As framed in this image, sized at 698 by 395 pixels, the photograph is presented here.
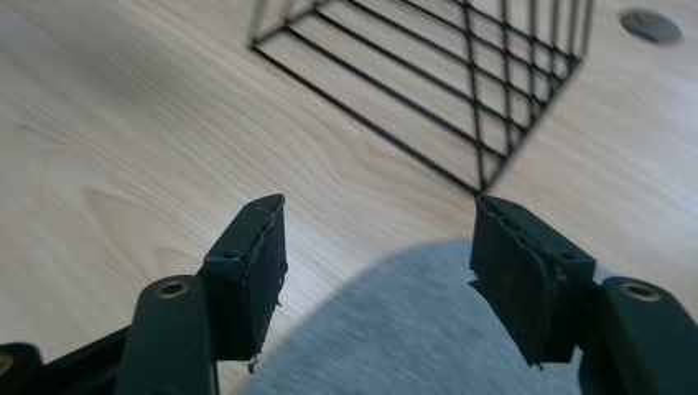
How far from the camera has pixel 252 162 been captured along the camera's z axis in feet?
0.677

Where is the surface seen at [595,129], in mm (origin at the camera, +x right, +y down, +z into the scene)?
(163, -45, 235)

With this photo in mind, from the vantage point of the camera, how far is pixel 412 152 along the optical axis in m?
0.214

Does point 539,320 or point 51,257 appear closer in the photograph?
point 539,320

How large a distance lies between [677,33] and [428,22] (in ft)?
0.687

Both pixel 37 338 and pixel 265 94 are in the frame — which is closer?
pixel 37 338

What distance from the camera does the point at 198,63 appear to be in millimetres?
246

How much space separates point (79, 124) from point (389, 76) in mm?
198

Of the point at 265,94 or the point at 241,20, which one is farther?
the point at 241,20

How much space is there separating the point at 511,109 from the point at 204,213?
0.200 meters

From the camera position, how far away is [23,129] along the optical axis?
0.210 metres

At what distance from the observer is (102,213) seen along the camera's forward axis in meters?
0.185

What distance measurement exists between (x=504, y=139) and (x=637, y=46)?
6.63 inches

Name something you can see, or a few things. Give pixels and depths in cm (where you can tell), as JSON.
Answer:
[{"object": "grey hat", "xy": [412, 338], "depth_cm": 15.8}, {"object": "wire rack", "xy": [461, 74]}]

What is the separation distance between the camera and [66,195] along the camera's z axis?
18.9 centimetres

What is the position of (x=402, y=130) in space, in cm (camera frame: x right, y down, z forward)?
(3.4, -4.2, 22.4)

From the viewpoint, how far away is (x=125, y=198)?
190 mm

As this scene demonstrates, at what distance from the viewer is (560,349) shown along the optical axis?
0.065m
